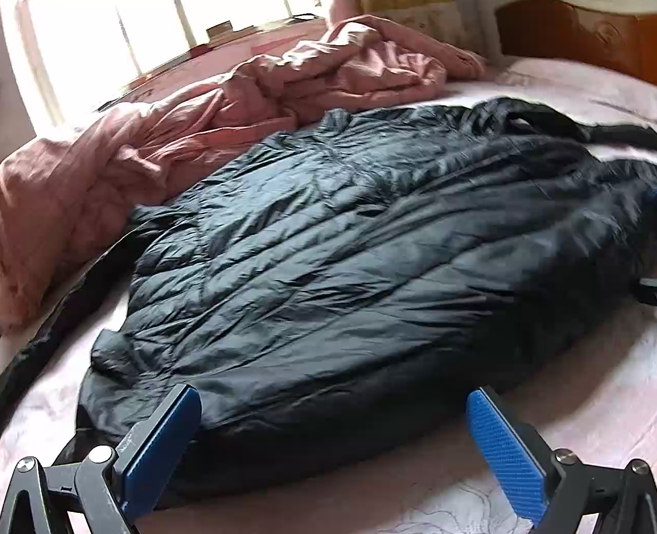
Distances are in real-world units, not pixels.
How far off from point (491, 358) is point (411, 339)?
0.124 feet

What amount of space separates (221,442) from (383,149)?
1.213 ft

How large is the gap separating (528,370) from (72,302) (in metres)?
0.42

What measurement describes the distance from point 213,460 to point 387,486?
74 millimetres

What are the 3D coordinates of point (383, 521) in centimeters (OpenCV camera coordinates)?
(2.3, 10.3, 9.6)

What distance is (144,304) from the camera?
0.25m

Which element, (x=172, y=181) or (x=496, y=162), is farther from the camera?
(x=172, y=181)

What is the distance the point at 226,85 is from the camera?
60.7cm

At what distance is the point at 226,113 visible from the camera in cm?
63.0

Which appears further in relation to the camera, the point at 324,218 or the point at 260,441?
the point at 324,218

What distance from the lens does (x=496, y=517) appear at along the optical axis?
82mm

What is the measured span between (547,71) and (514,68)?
0.12 metres

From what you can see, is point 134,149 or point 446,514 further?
point 134,149

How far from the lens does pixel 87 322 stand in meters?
0.28

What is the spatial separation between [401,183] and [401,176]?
1.5cm

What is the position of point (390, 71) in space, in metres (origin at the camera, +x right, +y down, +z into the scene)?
(0.152, -0.493, 0.672)

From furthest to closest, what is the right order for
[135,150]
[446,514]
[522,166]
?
[135,150]
[522,166]
[446,514]

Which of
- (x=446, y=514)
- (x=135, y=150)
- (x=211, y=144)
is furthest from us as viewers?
(x=211, y=144)

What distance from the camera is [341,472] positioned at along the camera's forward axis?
11.9 centimetres

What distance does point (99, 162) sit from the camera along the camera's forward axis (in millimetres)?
434

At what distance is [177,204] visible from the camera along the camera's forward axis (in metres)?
0.43

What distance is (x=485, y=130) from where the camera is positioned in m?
0.39

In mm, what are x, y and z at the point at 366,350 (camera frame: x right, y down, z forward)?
(14, 32, 116)
